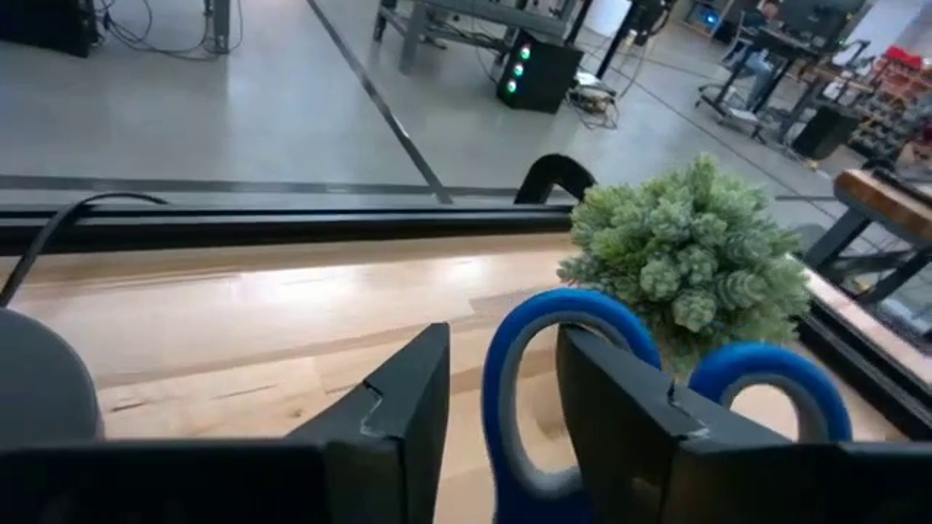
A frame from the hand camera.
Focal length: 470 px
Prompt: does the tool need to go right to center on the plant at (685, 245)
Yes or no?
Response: Yes.

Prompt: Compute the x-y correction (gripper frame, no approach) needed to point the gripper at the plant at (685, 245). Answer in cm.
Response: Right by 11.1 cm; down by 2.4 cm.

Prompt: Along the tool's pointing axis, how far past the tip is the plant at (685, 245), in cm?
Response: 15.7 cm.

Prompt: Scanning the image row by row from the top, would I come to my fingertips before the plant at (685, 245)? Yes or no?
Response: No.

